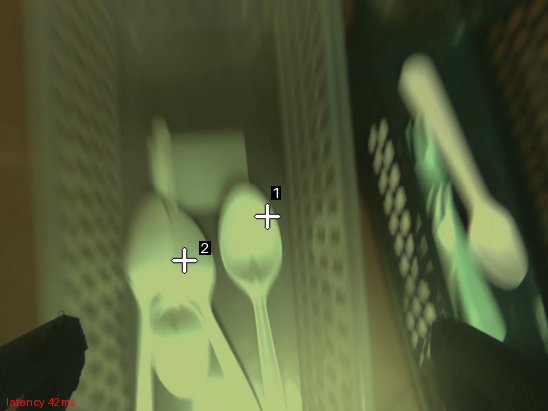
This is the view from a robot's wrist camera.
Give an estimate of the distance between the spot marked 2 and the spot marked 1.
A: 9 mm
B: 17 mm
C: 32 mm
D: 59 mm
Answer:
D
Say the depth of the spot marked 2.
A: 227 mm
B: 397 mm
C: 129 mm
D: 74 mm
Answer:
A
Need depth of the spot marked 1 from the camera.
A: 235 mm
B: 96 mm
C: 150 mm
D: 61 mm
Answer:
A
